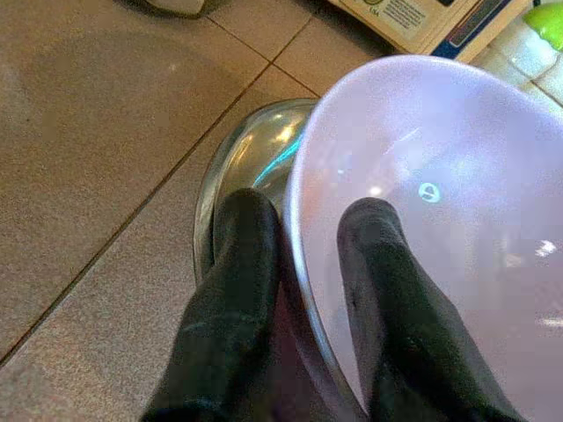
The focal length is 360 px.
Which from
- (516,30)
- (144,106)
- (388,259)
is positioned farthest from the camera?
(516,30)

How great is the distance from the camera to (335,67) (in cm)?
27.0

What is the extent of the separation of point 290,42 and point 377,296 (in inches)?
9.34

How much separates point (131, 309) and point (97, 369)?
0.020m

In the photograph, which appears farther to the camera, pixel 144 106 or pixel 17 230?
pixel 144 106

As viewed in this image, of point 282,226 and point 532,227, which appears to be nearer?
point 282,226

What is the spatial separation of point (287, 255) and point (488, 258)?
121 millimetres

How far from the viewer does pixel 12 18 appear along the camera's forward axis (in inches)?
6.07

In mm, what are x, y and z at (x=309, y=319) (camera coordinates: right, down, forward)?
(5, 22, 73)

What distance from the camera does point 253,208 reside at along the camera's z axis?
0.091 m

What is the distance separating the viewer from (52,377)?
0.098 metres

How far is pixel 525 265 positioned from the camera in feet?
0.508

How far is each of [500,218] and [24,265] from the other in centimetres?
18.5

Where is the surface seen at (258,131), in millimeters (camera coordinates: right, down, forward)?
(-11, -34, 149)

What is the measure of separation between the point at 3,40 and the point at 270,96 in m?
0.128

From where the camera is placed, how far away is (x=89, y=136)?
14.2 centimetres

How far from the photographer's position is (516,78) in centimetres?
33.3

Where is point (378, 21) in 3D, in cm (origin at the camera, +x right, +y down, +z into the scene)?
(7.7, -15.5, 28.4)

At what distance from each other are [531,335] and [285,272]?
0.410 ft

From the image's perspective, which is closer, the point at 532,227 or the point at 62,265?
the point at 62,265

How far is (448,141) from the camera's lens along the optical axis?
153 mm

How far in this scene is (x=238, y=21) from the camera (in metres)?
0.237

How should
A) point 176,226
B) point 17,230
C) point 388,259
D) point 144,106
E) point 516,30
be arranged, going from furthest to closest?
point 516,30 > point 144,106 > point 176,226 > point 17,230 > point 388,259
